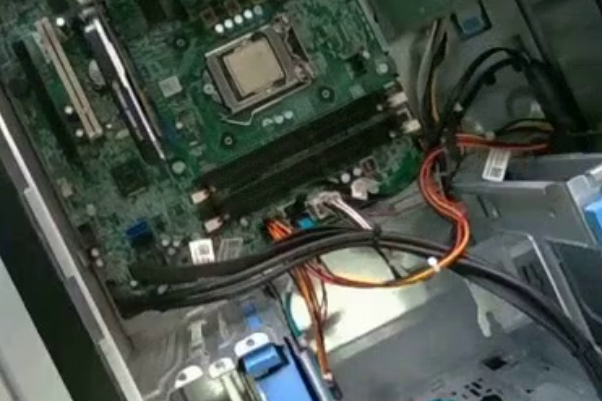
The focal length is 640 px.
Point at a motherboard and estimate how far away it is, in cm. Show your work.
Position in the image: (195, 75)
Endpoints: (38, 151), (359, 3)
Apparent size = sqrt((359 - 38)^2 + (151 - 3)^2) = 353 px
Physical size ≈ 24.6 cm
Depth = focal length * physical size / apparent size = 640 * 24.6 / 353 = 44.6 cm
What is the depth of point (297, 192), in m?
0.442
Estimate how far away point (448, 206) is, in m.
0.407
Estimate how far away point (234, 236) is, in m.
0.438
